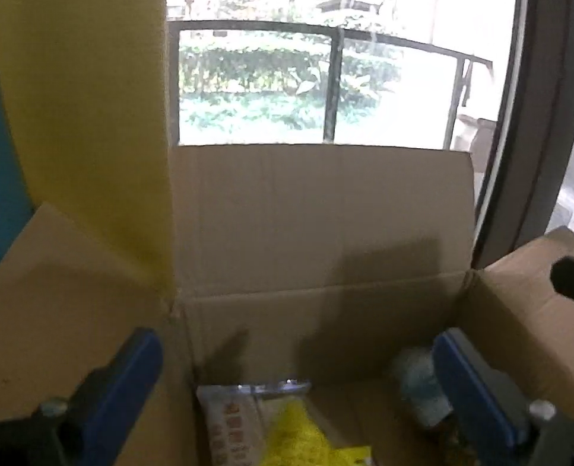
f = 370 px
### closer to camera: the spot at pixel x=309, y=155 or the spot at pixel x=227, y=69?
the spot at pixel x=309, y=155

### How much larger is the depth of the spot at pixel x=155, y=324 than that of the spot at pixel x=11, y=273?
around 9.5 cm

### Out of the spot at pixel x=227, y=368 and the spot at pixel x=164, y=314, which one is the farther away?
the spot at pixel x=227, y=368

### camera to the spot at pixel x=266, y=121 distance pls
around 171.2 cm

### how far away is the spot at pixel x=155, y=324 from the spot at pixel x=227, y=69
around 154.8 cm

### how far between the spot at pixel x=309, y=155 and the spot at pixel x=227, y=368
around 19.3 cm

